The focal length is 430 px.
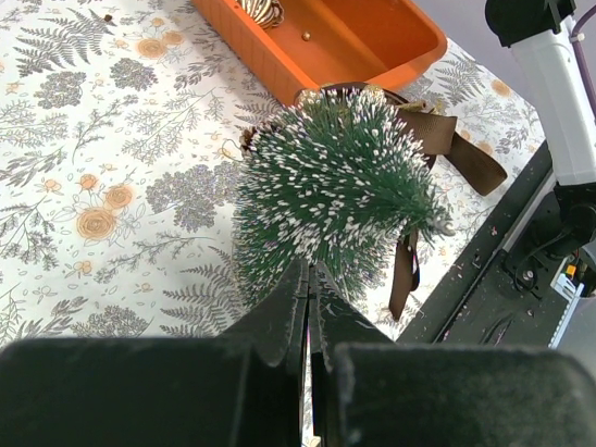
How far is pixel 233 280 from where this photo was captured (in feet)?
1.602

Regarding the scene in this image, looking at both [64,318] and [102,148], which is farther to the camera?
[102,148]

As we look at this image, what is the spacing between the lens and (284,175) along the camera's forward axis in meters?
0.159

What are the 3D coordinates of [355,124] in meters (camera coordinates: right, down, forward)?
(0.019, -0.033, 0.142)

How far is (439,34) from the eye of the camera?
24.92 inches

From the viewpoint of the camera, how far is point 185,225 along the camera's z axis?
503 millimetres

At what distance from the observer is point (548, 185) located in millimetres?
696

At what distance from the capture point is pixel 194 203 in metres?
0.519

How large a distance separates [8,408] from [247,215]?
142 millimetres

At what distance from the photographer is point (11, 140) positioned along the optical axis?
0.497m

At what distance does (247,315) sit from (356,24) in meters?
0.734

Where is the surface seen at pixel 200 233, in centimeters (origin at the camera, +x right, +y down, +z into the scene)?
(-11.4, 1.1, 50.4)

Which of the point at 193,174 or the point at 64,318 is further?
the point at 193,174

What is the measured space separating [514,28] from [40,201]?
0.556 m

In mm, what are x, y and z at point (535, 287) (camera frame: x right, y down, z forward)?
(333, 90, 581)

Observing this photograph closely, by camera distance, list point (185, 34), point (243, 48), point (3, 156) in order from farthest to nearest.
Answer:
point (185, 34), point (243, 48), point (3, 156)

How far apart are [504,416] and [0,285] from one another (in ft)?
1.652

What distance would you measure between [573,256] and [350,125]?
2.107 ft

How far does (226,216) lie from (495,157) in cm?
46.5

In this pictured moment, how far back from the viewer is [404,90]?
2.336 ft

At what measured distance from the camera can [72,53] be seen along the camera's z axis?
57.5cm

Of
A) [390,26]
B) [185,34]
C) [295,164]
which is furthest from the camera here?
[390,26]

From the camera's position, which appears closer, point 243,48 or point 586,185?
point 586,185
